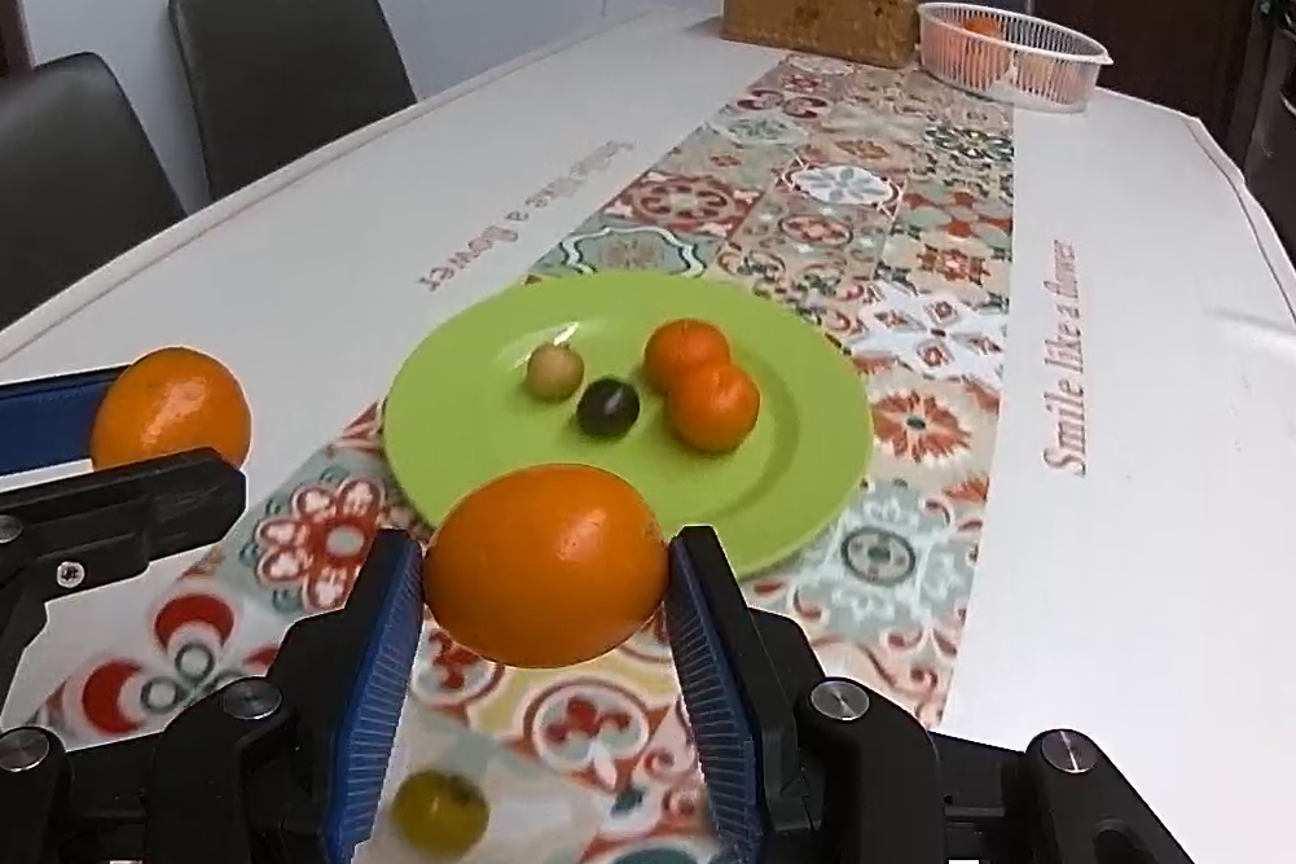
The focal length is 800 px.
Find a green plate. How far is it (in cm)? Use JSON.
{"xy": [464, 421], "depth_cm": 36.9}
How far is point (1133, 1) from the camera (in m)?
1.670
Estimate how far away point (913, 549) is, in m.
0.300
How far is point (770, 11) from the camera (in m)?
0.964
